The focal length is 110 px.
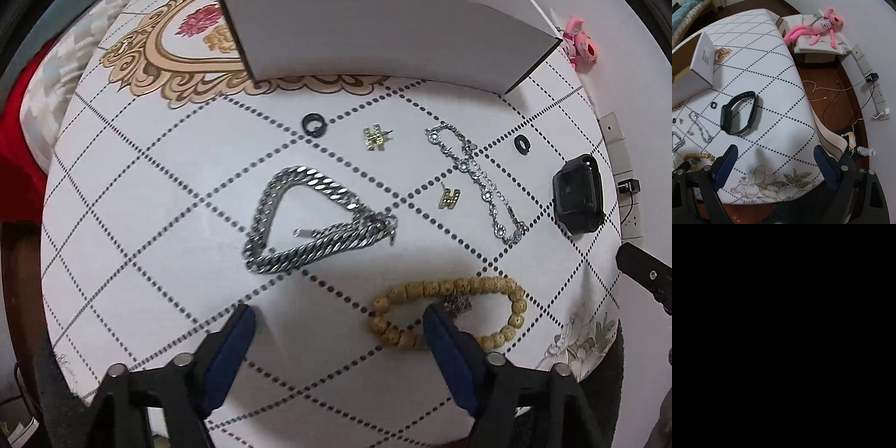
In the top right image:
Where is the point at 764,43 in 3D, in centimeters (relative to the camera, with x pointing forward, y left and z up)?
(19.8, 4.1, 15.3)

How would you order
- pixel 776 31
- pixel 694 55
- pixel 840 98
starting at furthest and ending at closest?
pixel 840 98
pixel 776 31
pixel 694 55

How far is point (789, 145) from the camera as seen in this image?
0.159 m

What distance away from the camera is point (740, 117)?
0.164 meters

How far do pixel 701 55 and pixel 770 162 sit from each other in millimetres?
224

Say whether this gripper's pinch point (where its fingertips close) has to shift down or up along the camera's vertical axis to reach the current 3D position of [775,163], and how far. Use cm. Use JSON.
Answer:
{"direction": "down", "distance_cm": 3.8}

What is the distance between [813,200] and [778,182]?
82mm

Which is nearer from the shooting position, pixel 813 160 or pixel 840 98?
pixel 813 160

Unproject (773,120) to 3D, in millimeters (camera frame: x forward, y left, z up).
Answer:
(166, 16, -13)

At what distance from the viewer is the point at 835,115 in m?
0.625

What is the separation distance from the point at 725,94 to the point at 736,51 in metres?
0.105

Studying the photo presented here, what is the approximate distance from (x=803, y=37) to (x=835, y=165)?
0.676 meters

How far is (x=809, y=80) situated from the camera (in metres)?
0.663

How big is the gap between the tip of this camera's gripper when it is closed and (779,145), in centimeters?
3.2

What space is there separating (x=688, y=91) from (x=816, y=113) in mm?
613

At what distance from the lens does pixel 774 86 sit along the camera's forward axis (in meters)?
0.177

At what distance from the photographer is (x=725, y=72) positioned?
0.180 m

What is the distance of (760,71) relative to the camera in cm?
18.2

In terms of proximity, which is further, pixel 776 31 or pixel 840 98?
pixel 840 98

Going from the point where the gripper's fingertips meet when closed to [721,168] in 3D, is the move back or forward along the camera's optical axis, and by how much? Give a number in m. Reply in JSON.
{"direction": "back", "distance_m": 0.062}

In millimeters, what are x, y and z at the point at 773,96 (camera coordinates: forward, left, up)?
(173, 18, 26)

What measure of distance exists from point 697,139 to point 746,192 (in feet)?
0.448

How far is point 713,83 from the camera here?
17.4 centimetres

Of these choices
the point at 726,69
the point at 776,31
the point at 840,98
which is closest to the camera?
the point at 726,69

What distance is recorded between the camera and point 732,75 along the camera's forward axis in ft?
0.587

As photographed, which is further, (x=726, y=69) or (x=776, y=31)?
(x=776, y=31)

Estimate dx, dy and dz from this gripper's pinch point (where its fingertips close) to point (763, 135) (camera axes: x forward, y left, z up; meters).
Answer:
(0.033, 0.023, 0.007)
